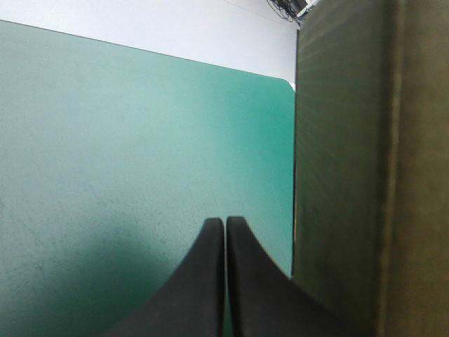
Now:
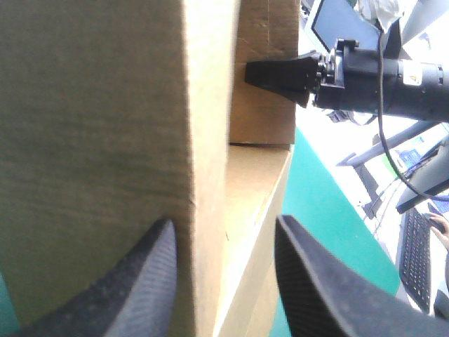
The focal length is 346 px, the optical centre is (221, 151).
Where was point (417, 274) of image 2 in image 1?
out of view
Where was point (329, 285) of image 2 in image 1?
on the gripper
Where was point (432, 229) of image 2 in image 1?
out of view
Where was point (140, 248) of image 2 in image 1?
on the gripper
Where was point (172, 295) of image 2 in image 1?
on the gripper
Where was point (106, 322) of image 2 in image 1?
on the gripper
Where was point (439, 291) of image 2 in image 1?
out of view
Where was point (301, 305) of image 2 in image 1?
on the gripper
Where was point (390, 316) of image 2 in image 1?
on the gripper
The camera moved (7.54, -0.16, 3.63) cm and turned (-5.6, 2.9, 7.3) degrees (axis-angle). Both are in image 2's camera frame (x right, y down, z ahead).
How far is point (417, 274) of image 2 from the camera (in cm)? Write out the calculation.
In image 1: out of view, so can't triangulate
Estimated depth ≈ 86.0 cm
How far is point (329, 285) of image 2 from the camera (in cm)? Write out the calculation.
In image 1: it moves with the camera, so can't triangulate
Estimated depth ≈ 7.6 cm
